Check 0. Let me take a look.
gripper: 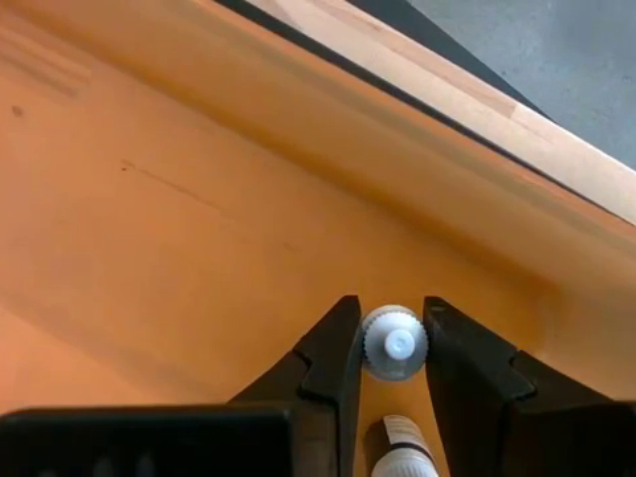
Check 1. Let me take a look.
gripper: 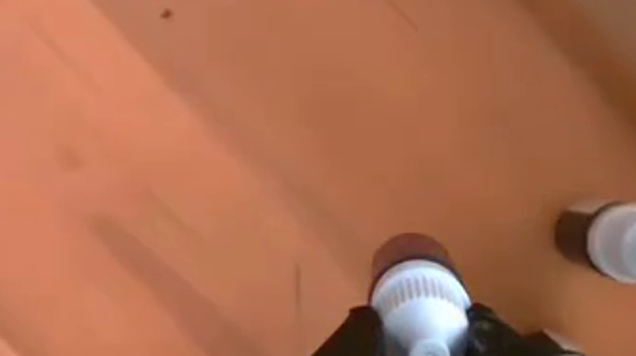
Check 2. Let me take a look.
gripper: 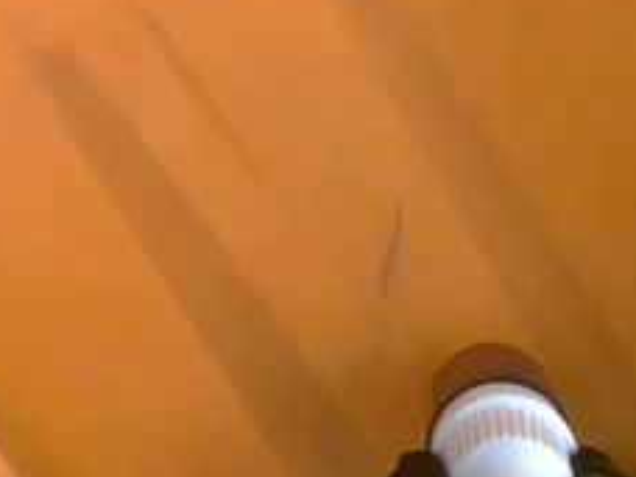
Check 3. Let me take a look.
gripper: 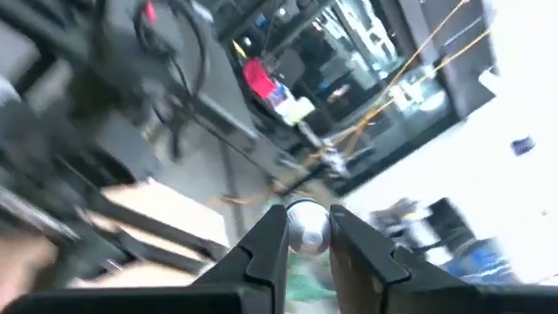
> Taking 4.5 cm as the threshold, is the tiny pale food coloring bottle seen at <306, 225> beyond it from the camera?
yes
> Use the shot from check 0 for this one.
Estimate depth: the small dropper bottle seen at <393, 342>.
9.2 cm
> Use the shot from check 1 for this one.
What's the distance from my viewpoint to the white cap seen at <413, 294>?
10.4 cm
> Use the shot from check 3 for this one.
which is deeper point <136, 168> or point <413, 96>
point <413, 96>
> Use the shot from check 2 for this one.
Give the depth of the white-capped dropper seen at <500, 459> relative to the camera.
10.0 cm
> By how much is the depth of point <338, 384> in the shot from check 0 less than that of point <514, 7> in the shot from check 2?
6.8 cm
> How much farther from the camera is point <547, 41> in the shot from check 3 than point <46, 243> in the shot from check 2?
276.0 cm
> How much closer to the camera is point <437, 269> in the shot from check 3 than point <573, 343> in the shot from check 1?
10.2 cm
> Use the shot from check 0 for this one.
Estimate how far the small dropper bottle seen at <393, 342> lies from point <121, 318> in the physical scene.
9.1 cm
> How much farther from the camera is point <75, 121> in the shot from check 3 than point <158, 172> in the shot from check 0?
12.2 cm
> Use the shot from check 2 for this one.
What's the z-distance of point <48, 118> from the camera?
14.2 cm
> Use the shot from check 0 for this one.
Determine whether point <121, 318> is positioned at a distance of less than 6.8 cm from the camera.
no
